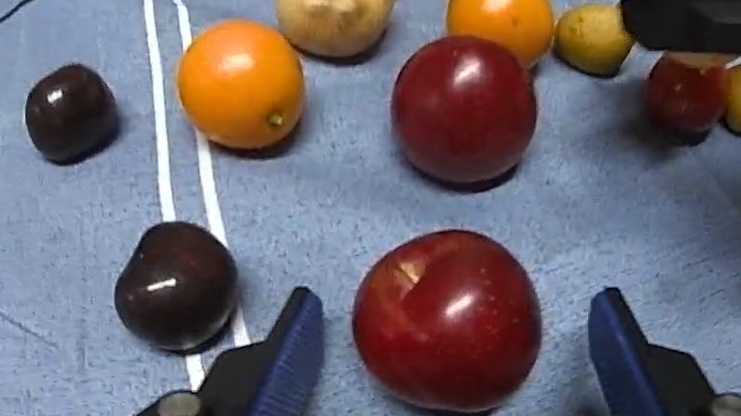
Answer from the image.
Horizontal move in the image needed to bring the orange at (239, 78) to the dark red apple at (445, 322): right.
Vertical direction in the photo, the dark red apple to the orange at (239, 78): up.
